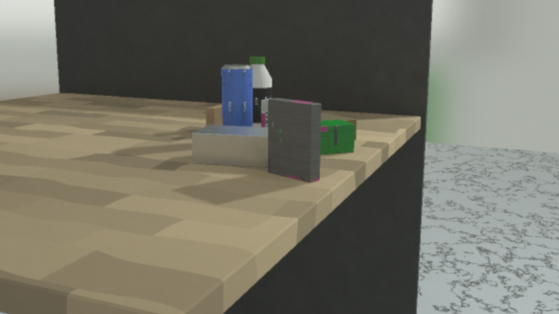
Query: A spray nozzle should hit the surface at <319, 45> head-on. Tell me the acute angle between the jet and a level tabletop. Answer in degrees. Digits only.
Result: 0
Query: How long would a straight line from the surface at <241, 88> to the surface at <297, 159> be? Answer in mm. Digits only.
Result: 253
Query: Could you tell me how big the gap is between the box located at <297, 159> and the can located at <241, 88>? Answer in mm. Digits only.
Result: 186
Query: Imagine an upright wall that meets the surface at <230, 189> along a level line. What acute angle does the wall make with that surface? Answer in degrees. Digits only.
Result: 90
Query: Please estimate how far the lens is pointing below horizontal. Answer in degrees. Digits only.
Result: 13
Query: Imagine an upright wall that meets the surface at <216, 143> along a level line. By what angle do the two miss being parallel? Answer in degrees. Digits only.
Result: 0
